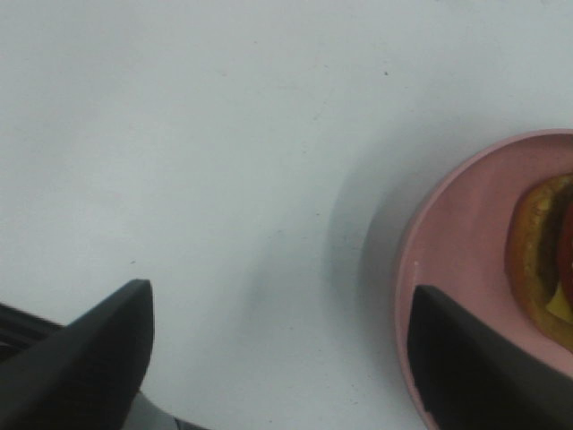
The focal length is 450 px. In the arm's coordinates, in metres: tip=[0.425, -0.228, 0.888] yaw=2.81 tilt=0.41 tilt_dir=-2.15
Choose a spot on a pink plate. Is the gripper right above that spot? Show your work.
Pink plate: pixel (452, 250)
Spot straight below the gripper: (255, 261)
Offset right in the picture ≈ 0.110 m
Offset up in the picture ≈ 0.007 m
Picture right, in the arm's axes = (cos(yaw), sin(yaw)) = (cos(2.81), sin(2.81)) = (-0.946, 0.326)
Picture up, in the arm's axes = (-sin(yaw), cos(yaw)) = (-0.326, -0.946)
Move = offset right × picture right + offset up × picture up = 0.110 × (-0.946, 0.326) + 0.007 × (-0.326, -0.946) = (-0.106, 0.029) m
Goal = tip + move = (0.425, -0.228) + (-0.106, 0.029) = (0.319, -0.199) m
Distance to move = √((-0.106)² + 0.029²) = 0.110 m
Lined up (within 0.02 m)? 0.110 ≥ 0.02, so no
